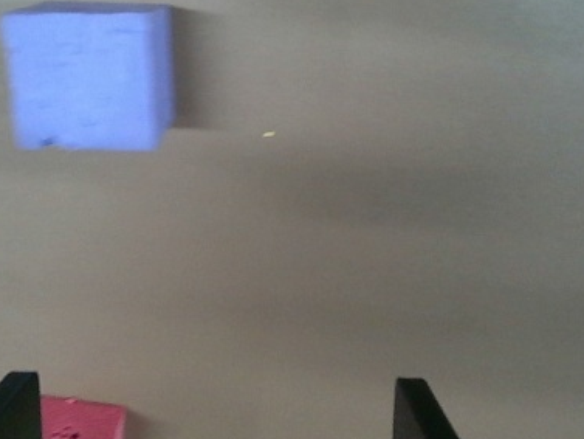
How far in front of the tool tip does the purple-blue cube at (87,64) sit along the approach axis, ignoring sideways offset? Answer in cm. A rough figure will do.
Answer:
10 centimeters
How far must the end effector travel sideways and vertically to aim directly at the purple-blue cube at (87,64)? Answer in cm. A rough figure will do.
Answer:
left by 6 centimeters, then up by 10 centimeters
